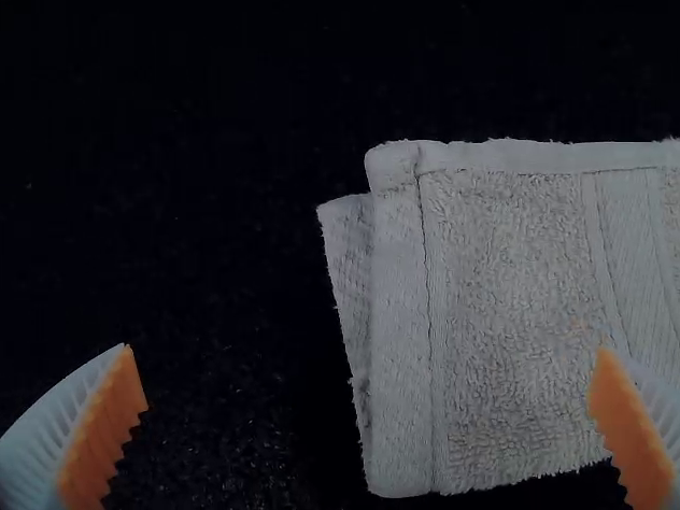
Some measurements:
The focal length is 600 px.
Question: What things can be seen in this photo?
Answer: A folded towel and two gripper fingers

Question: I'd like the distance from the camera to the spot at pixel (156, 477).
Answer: 173 mm

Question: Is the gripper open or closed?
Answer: The gripper is open.

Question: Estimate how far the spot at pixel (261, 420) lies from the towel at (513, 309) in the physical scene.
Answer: 83 mm

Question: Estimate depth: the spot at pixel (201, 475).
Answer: 172 mm

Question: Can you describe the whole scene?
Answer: A folded, light grey terry towel lies on a very dark surface, running off the right side of the view. Two white gripper fingers with orange ridged pads reach in from the lower left and lower right corners. The rest of the surface looks empty.

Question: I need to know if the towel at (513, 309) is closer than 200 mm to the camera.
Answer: yes

